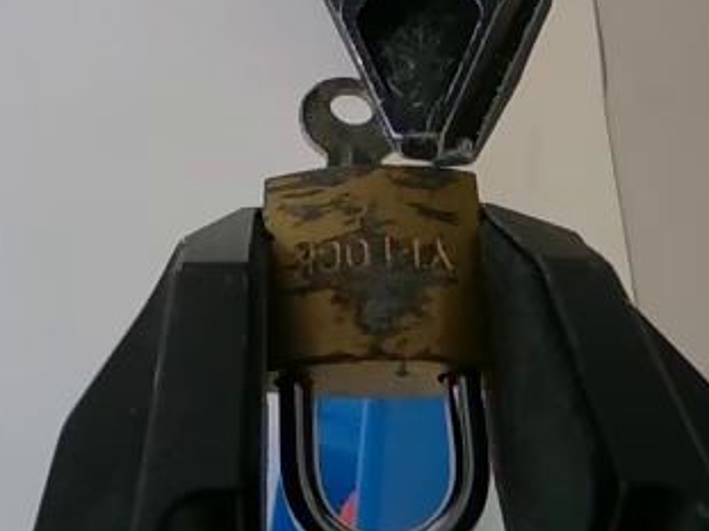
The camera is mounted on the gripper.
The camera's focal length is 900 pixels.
### I'd like the distance from the camera to the surface at (117, 495). (in mm) A rough figure will do. Say it as you would aloud.
sixty-one millimetres

### Which is at a greater distance from the camera, the surface at (352, 151) or the surface at (625, 329)?
the surface at (352, 151)

### camera distance: the surface at (664, 153) less than the surface at (525, 260)? Reply YES or NO.
NO

### Determine whether the surface at (327, 260) is located at a distance greater than 50 millimetres from the camera. Reply YES or NO.
YES

### the depth at the surface at (637, 190)? (in mm) A rough figure will do. Say it as you would aloud.
three hundred eighty-one millimetres

